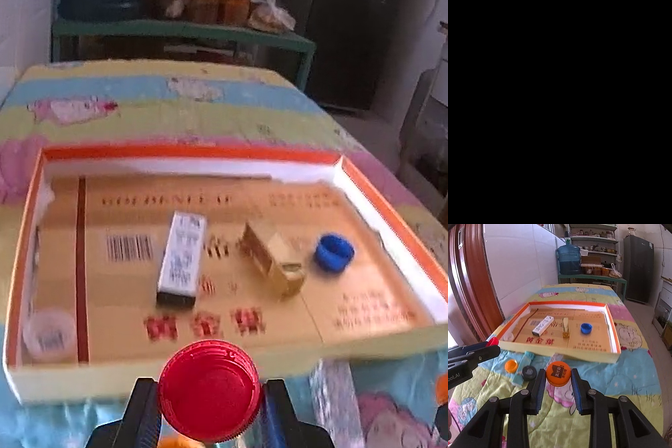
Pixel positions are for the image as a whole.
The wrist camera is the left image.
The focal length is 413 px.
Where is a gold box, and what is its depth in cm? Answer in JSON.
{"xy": [275, 258], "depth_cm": 28.0}
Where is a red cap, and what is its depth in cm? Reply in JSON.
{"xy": [209, 391], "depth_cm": 11.9}
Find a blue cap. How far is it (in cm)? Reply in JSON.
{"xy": [333, 253], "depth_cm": 32.0}
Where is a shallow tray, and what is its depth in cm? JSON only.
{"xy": [422, 254], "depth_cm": 30.4}
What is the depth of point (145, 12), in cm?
105.0
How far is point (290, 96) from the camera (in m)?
0.650
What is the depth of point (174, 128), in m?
0.465
